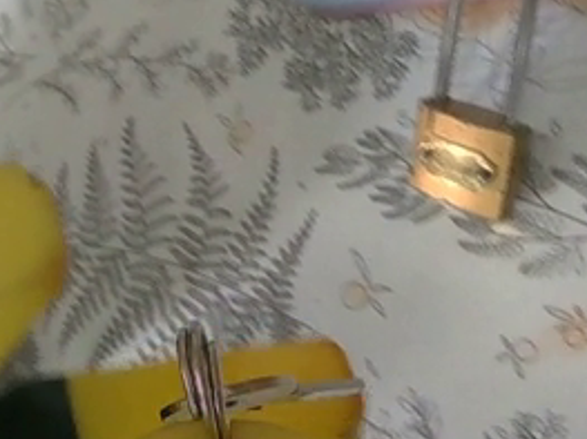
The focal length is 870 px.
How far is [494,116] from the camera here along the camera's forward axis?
0.23 metres

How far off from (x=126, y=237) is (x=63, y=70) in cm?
9.0

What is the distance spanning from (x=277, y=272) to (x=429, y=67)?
3.11 inches

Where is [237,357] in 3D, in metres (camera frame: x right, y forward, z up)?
(-0.010, 0.160, -0.025)

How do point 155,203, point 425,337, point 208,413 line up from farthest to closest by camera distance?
point 155,203 > point 425,337 > point 208,413

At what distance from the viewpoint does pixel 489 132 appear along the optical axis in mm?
227

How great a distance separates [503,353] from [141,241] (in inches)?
5.40

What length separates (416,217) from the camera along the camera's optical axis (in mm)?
257

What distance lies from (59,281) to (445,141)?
0.545 feet

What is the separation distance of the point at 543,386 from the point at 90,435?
0.384 feet

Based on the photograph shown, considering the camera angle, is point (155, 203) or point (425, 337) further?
point (155, 203)

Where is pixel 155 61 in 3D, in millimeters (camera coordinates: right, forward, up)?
(-54, 333, 62)

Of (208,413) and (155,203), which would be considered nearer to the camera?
(208,413)

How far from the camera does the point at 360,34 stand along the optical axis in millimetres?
282

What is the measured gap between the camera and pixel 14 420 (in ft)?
0.58

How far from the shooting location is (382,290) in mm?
258

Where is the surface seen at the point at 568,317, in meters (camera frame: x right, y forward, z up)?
(0.068, 0.228, -0.024)

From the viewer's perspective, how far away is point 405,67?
27.0 centimetres

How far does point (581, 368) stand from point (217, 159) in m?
0.14

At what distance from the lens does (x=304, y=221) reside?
278mm

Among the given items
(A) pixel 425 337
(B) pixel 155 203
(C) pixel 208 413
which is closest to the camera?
(C) pixel 208 413

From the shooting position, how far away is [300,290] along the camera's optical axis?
273mm
